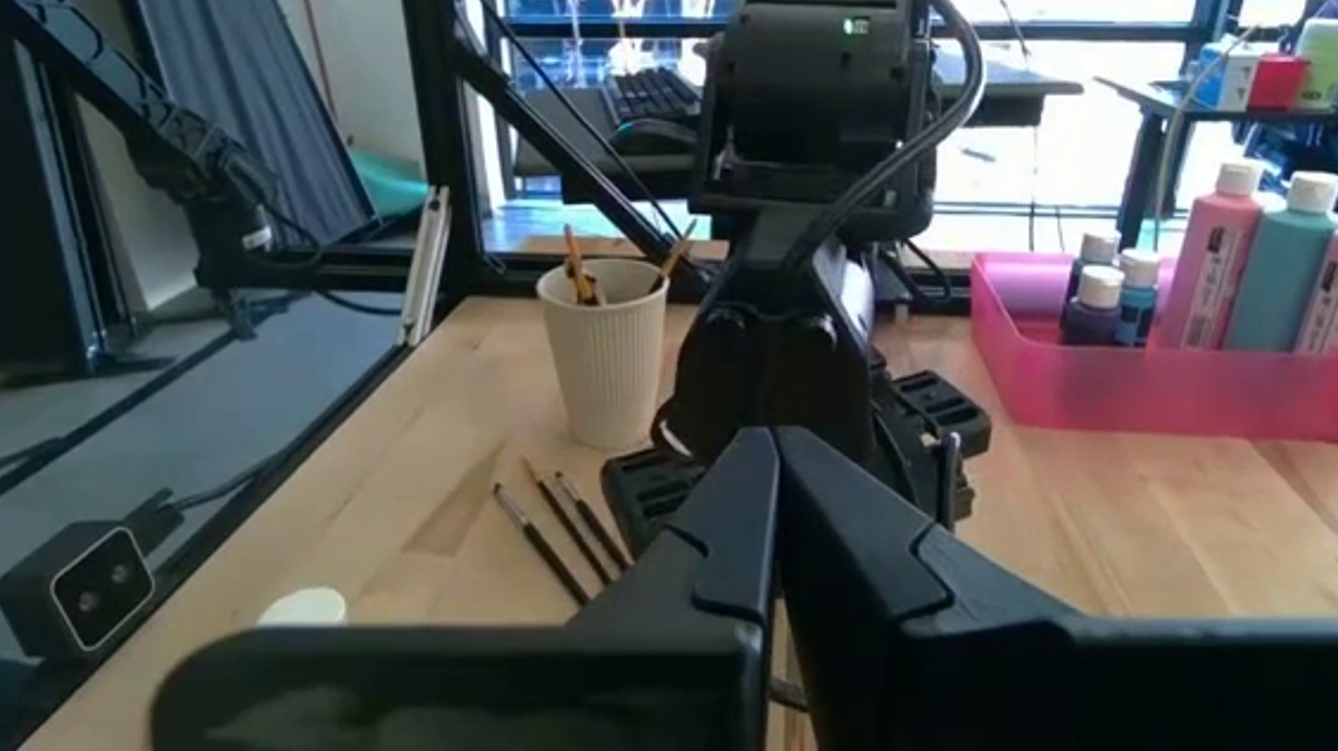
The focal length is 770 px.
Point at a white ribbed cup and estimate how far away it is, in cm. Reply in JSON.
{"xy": [604, 336], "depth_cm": 46.7}
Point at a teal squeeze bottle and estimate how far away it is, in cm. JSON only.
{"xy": [1296, 231], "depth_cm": 51.3}
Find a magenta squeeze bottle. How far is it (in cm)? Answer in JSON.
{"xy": [1227, 212], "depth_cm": 55.0}
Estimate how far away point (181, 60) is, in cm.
239.2
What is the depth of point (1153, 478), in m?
0.482
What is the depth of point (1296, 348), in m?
0.523
